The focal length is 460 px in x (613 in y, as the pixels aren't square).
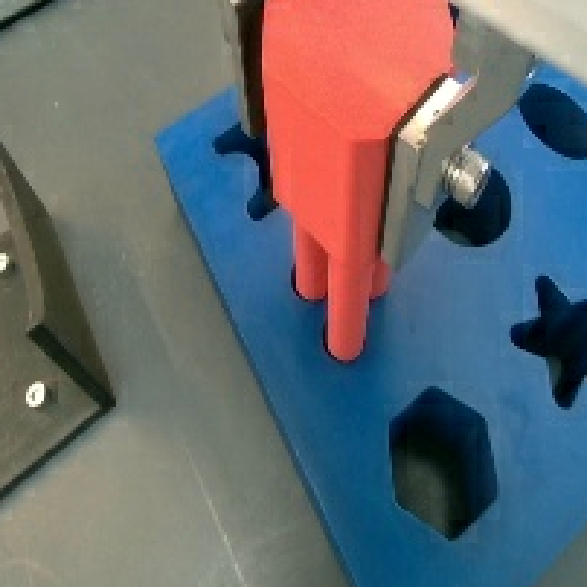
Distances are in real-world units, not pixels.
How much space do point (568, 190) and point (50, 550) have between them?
0.282 metres

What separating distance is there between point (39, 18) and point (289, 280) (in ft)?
1.047

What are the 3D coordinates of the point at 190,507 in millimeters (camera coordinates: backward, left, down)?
(-225, 50, 78)

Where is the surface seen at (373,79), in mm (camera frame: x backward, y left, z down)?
(-113, -20, -41)

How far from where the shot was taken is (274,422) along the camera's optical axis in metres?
0.237

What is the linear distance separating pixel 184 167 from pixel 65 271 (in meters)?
0.092

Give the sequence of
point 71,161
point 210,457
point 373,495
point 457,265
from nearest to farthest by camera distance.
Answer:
1. point 373,495
2. point 457,265
3. point 210,457
4. point 71,161

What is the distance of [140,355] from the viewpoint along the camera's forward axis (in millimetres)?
257

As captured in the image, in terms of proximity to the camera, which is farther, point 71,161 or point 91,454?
point 71,161

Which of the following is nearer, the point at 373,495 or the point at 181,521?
the point at 373,495

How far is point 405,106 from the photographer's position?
0.108 m

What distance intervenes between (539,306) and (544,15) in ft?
0.556

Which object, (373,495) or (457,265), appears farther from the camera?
(457,265)

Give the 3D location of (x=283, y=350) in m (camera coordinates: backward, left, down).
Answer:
(-0.197, 0.004, 0.018)

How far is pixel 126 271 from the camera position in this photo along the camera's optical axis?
0.912ft

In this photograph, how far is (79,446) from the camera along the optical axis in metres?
0.241

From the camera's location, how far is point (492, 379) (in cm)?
18.4

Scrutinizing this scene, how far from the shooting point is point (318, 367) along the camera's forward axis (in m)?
0.193

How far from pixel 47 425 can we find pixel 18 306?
62 mm

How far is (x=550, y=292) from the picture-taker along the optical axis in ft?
0.659

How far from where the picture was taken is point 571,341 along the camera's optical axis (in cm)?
21.9

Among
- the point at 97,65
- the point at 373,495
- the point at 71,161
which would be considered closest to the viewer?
the point at 373,495

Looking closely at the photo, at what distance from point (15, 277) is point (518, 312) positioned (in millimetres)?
276
